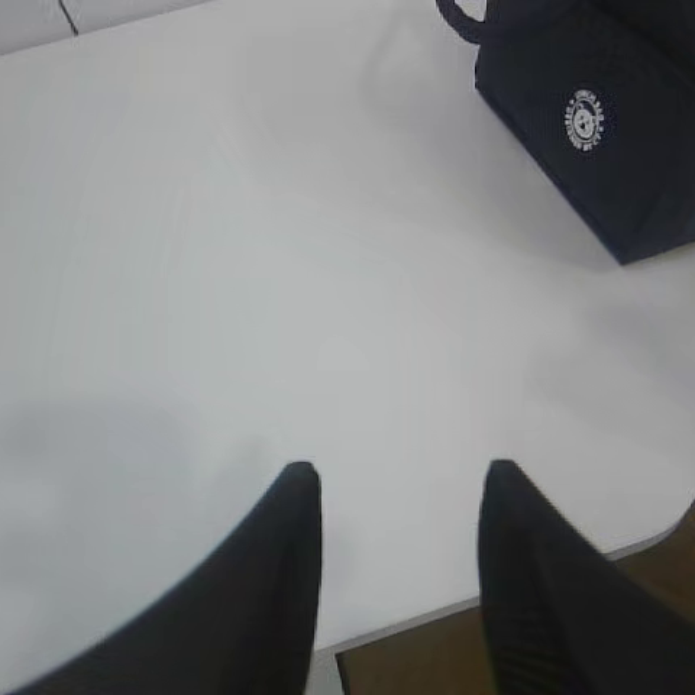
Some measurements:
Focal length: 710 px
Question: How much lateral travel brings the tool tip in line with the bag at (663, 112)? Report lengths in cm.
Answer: 13.6 centimeters right

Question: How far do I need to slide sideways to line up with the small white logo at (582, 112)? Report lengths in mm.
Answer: 111 millimeters right

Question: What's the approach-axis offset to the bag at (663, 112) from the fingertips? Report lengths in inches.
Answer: about 11.0 inches

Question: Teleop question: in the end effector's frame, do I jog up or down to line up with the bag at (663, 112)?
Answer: up

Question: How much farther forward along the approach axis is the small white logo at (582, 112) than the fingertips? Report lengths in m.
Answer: about 0.338 meters

